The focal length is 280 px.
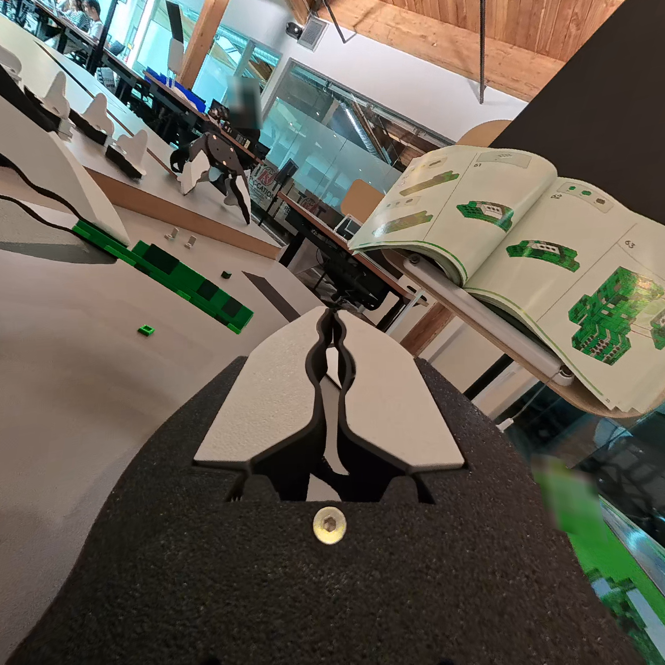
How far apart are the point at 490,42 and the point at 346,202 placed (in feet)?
10.784

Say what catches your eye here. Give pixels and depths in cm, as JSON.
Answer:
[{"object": "raised stand", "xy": [478, 316], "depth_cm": 30.4}, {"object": "table", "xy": [72, 360], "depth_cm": 15.9}, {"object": "open instruction booklet", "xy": [504, 245], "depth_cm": 31.1}]

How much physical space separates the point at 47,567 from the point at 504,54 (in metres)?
4.892

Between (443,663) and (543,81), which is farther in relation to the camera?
(543,81)

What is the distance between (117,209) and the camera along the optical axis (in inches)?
13.61

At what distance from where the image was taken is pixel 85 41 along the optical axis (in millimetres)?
3550

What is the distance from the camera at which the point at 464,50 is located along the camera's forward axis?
3.335 m

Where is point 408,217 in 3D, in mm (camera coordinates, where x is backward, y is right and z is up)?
(-318, 86, 131)

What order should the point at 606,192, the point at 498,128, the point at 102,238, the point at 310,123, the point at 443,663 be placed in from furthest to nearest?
1. the point at 310,123
2. the point at 498,128
3. the point at 606,192
4. the point at 102,238
5. the point at 443,663

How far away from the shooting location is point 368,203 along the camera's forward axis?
1.808 meters

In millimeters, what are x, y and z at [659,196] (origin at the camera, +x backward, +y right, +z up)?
(-292, 343, 142)

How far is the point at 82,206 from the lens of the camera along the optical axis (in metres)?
0.142

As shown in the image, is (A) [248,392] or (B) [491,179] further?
(B) [491,179]

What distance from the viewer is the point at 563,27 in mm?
2639

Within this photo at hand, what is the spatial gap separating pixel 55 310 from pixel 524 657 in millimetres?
254

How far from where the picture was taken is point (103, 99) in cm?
40.8

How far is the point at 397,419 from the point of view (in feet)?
0.241

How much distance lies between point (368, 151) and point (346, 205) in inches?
114.70
